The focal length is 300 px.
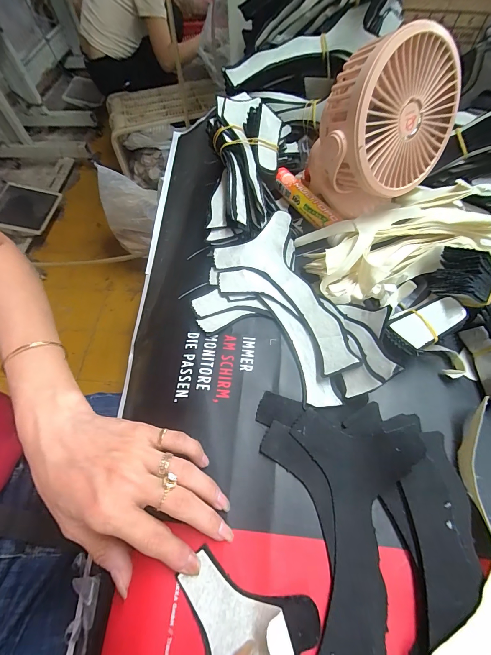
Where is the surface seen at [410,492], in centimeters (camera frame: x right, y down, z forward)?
(12.0, 12.0, 21.8)

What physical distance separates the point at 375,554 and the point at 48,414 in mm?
256

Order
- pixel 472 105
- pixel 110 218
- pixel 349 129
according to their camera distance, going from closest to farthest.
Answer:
pixel 349 129 < pixel 472 105 < pixel 110 218

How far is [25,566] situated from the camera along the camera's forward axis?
0.998 ft

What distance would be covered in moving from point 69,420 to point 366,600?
9.48 inches

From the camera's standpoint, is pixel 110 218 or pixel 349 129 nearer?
pixel 349 129

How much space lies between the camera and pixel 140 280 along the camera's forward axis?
119.5cm

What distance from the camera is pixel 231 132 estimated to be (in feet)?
1.133

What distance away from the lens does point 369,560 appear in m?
0.207

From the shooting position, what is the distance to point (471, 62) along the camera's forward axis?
0.418 m

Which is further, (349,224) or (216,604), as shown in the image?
(349,224)

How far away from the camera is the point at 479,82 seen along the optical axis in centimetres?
42.1

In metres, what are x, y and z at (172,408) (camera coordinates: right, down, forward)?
(-0.066, 0.074, 0.271)

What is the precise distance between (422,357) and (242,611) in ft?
0.820

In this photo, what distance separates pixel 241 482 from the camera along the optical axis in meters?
0.239

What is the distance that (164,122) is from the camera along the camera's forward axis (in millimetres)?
1041

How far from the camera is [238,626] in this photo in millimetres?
196

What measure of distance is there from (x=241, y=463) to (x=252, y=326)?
0.419 ft

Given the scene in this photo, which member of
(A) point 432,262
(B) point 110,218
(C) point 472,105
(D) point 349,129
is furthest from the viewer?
(B) point 110,218

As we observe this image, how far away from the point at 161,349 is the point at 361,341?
0.204 metres

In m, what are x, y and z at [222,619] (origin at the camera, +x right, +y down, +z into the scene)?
(-0.015, 0.193, 0.198)

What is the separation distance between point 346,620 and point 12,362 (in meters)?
0.306
